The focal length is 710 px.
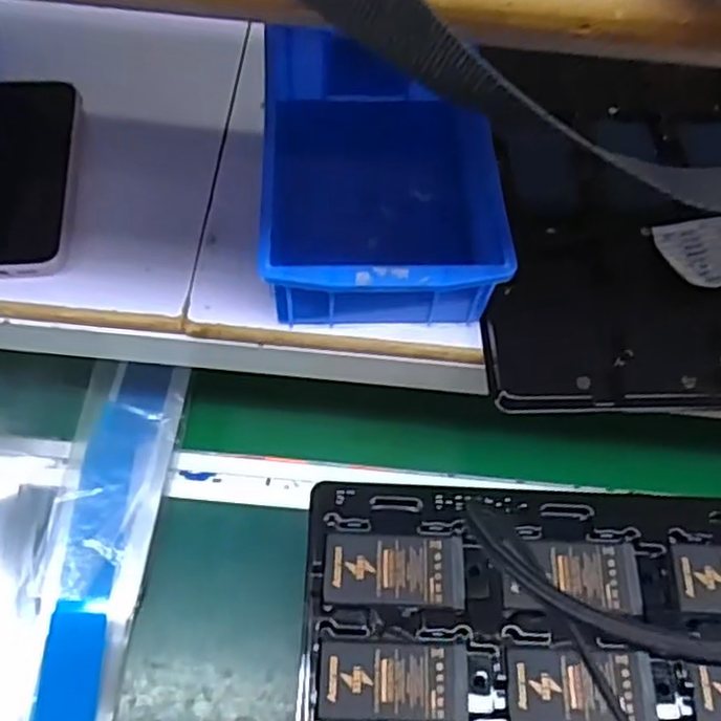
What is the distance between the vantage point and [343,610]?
41.6cm

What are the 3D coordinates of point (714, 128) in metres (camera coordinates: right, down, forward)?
(0.243, -0.160, 0.490)

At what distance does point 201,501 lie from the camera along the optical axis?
587mm

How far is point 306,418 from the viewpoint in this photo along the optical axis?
0.65 meters

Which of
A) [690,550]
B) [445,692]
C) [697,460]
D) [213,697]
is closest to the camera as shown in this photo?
[445,692]

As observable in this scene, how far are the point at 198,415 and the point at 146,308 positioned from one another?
0.728ft

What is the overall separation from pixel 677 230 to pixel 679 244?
0.040 feet

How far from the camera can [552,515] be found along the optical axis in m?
0.44

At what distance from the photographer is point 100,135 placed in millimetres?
456

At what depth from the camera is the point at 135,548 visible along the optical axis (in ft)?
1.82

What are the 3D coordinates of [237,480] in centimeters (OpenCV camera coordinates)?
(-10.5, 10.2, 60.4)

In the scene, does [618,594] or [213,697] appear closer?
[618,594]

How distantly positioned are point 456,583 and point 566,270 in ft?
0.66

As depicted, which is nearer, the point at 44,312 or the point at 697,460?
the point at 44,312

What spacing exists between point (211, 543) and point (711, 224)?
434 millimetres

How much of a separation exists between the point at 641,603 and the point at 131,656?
0.36 m

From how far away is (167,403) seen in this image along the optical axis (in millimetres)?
608

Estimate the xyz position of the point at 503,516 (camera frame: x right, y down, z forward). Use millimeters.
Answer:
(88, 96, 438)

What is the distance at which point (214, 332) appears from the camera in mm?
411

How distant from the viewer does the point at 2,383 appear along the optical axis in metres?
0.60

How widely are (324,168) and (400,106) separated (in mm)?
73

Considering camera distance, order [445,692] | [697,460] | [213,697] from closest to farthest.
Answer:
1. [445,692]
2. [213,697]
3. [697,460]

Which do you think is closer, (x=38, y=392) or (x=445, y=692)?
(x=445, y=692)
